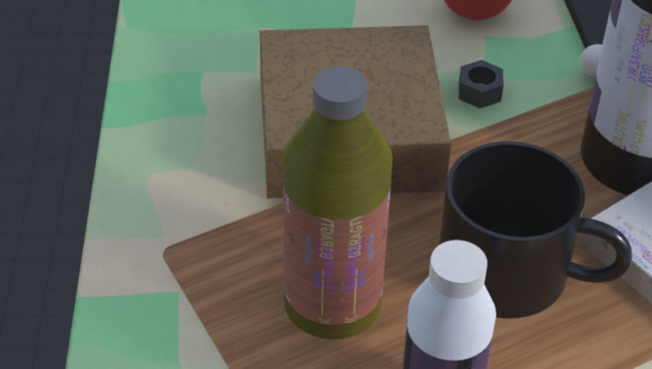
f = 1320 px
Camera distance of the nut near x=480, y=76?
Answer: I'd estimate 100.6 cm.
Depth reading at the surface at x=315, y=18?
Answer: The camera is 106.3 cm from the surface at x=315, y=18.
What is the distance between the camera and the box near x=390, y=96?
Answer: About 92.4 cm from the camera.
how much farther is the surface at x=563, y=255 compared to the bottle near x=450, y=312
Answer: About 11.7 cm.
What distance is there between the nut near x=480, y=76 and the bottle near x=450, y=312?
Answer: 33.8 cm or so.
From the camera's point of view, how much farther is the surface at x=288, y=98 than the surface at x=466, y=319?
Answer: Something like 21.1 cm.
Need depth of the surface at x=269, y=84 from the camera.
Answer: Its depth is about 93.1 cm.
